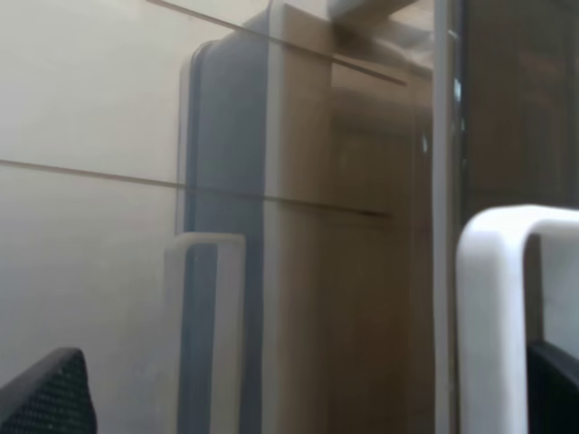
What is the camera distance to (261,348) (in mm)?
232

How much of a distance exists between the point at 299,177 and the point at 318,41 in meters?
0.061

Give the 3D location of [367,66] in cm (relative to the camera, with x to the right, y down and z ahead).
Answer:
(3.7, -7.2, 25.6)

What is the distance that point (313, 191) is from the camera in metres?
0.238

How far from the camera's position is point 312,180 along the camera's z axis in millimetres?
238

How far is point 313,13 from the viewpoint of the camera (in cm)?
23.9

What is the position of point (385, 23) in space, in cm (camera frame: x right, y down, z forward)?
(4.4, -8.9, 24.6)

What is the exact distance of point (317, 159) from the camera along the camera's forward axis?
239 millimetres

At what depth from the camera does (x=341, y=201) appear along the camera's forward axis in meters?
0.246

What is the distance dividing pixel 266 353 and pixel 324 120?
0.342ft

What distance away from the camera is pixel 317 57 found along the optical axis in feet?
0.789

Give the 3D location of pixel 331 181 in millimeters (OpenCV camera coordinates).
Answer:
(20, -18, 243)

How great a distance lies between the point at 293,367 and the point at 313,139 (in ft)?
0.323

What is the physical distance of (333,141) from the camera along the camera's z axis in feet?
0.800

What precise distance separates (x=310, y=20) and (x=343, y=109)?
0.041 meters

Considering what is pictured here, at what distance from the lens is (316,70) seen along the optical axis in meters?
0.240

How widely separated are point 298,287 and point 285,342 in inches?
0.92
